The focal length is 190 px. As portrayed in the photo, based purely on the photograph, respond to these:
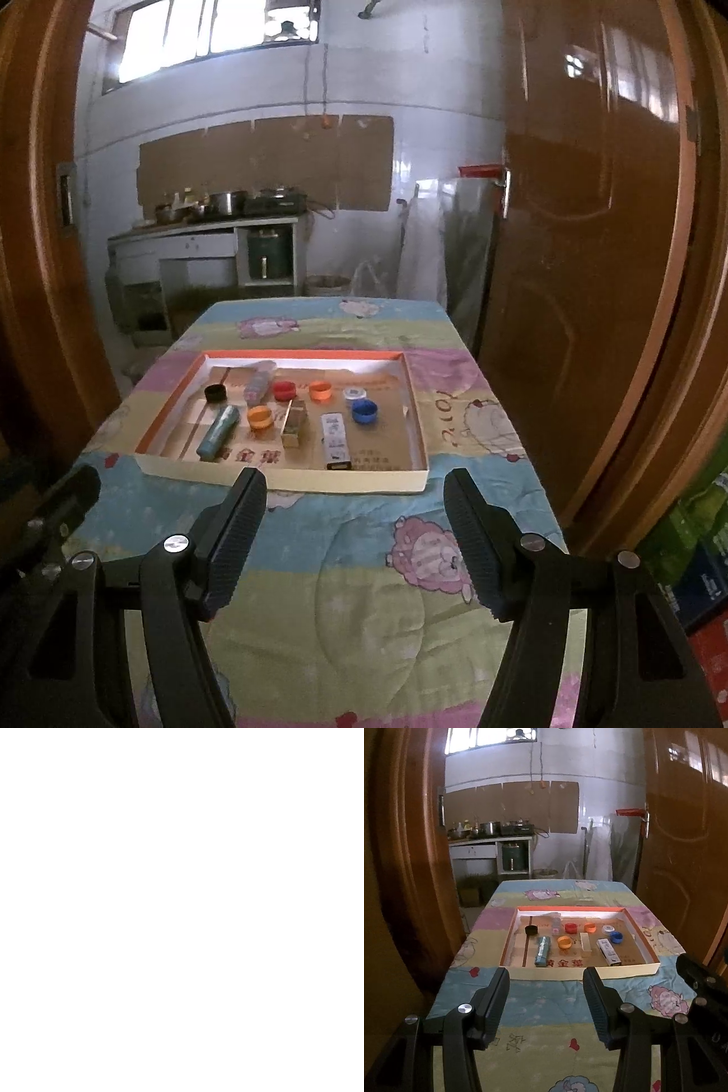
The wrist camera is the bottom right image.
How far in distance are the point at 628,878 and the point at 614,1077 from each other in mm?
1542

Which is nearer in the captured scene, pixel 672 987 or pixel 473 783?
pixel 672 987

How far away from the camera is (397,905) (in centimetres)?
24.2

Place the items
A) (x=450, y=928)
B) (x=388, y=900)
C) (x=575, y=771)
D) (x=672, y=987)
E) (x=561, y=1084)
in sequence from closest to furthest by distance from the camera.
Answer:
1. (x=561, y=1084)
2. (x=388, y=900)
3. (x=672, y=987)
4. (x=450, y=928)
5. (x=575, y=771)

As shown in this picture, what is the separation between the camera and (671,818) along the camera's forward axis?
72.4 centimetres

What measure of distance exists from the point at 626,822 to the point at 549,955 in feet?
5.80

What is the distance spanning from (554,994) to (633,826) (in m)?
1.62

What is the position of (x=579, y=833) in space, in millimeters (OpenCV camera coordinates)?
(390, -915, 2119)

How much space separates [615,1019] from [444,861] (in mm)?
377

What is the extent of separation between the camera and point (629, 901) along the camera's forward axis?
619 millimetres

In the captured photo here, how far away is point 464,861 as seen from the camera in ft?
6.52

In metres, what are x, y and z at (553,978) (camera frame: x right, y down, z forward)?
(0.014, 0.116, 0.309)

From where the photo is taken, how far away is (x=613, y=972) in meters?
0.30

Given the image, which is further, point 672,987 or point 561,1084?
point 672,987

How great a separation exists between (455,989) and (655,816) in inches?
48.60

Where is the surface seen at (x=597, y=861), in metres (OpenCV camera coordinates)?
(0.442, -0.420, 1.553)

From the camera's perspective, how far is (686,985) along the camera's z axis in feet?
0.90

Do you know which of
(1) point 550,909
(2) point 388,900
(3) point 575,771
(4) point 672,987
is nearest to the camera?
(2) point 388,900

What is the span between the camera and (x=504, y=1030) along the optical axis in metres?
0.22

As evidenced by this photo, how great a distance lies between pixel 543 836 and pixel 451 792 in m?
1.37

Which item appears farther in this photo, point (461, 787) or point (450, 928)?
point (461, 787)

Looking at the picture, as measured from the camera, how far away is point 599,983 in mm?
95

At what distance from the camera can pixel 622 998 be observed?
271mm
